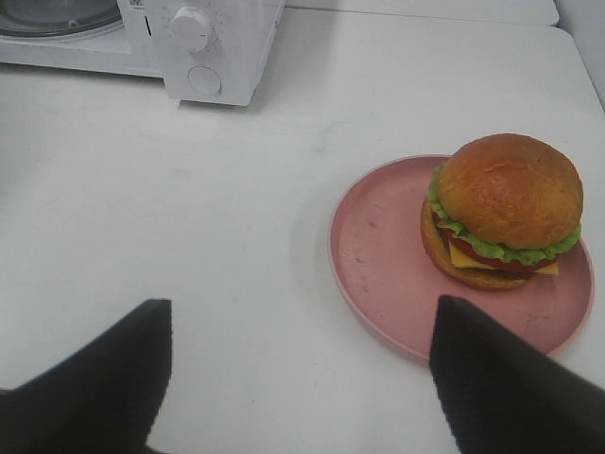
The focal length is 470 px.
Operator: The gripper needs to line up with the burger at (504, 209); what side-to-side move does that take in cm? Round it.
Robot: right 15cm
